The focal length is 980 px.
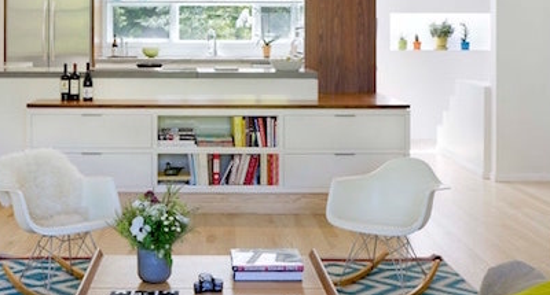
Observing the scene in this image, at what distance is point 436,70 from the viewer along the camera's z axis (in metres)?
12.4

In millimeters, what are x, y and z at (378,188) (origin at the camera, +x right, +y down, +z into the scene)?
(562, 224, 5378)

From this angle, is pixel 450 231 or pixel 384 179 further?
pixel 450 231

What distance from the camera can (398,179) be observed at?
5345 millimetres

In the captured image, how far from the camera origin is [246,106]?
717cm

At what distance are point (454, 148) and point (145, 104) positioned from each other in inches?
185

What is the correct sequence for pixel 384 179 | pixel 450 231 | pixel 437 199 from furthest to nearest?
pixel 437 199, pixel 450 231, pixel 384 179

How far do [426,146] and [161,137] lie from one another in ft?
18.5

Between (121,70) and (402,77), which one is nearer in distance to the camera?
(121,70)

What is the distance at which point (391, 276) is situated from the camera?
17.8ft

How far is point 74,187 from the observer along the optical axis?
17.3 feet

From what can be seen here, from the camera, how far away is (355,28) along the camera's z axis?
8924 millimetres

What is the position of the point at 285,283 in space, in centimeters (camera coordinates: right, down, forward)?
(4, 54, 392)

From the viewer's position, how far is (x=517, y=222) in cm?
719

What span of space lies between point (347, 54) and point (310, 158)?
194 cm

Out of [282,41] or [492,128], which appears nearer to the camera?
[492,128]

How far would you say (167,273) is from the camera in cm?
388

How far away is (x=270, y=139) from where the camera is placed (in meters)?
7.24

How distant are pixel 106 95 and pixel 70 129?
88 cm

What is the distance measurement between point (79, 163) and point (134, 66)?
4012 mm

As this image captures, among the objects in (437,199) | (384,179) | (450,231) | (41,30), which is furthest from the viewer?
(41,30)

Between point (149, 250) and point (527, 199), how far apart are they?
5.17 metres

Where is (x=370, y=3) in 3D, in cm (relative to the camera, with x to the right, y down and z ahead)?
(86, -130, 888)
